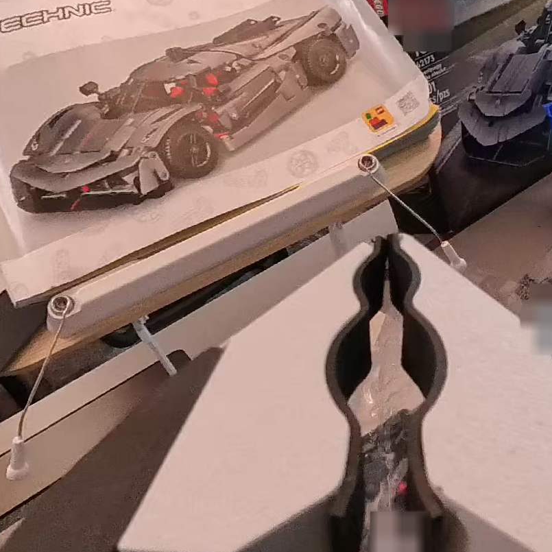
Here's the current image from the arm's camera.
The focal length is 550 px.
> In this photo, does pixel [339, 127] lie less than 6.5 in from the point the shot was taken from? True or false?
false
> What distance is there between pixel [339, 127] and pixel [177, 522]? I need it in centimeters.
32.0 cm
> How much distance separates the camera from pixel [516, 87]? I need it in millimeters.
581 mm
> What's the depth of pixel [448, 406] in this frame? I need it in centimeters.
7.9 cm
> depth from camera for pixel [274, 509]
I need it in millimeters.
69 mm
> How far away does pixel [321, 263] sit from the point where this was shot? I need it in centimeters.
66.8 cm
